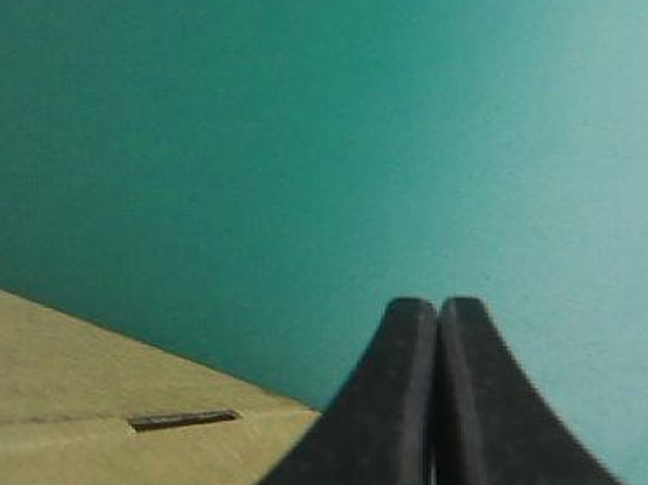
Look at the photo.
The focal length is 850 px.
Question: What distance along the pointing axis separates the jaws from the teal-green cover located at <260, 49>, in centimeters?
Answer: ~31.3 cm

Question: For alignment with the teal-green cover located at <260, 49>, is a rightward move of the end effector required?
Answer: nope

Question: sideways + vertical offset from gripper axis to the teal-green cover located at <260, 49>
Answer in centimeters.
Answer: left 8.5 cm, down 3.8 cm

